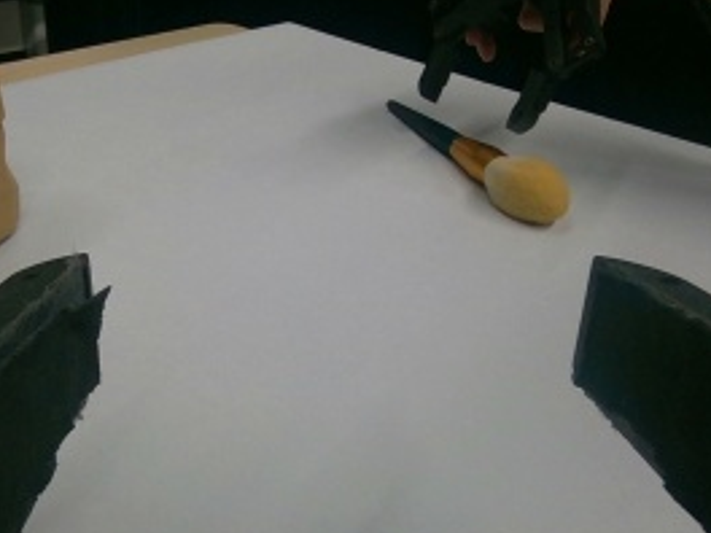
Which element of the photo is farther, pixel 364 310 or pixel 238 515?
pixel 364 310

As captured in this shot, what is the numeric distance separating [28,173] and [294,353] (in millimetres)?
204

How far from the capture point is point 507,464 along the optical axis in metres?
0.22

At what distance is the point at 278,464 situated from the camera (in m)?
0.20

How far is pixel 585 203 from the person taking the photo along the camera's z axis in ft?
1.36

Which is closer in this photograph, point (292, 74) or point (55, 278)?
point (55, 278)

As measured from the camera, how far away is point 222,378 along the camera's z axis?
0.743 ft

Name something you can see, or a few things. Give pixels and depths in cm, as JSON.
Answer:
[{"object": "brush", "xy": [491, 168], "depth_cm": 38.3}]

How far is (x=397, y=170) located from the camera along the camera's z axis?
1.340ft

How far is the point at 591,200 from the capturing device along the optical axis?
422 millimetres

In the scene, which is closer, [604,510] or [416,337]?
[604,510]

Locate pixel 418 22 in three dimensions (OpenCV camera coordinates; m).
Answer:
(0.129, -0.507, 1.220)

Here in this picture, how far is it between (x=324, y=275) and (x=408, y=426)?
9.5 cm

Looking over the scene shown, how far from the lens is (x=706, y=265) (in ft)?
1.23

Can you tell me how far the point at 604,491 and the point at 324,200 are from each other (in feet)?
0.69

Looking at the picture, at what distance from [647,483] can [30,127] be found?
15.39 inches

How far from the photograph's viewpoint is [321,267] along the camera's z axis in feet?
0.98

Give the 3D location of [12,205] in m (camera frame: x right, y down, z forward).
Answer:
(-0.166, -0.029, 0.263)
